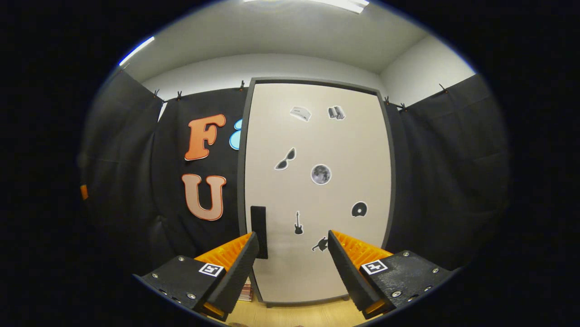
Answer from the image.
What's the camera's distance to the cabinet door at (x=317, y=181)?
Around 0.316 meters.

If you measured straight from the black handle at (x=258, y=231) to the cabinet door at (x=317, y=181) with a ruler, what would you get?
Around 0.176 meters.

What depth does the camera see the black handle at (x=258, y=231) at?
Around 0.273 meters.

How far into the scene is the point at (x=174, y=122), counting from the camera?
Around 0.886 meters.

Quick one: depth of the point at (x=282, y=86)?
Around 0.335 meters.

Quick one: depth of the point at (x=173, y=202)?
Around 0.705 meters.

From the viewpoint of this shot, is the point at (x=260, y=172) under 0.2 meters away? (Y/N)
N.

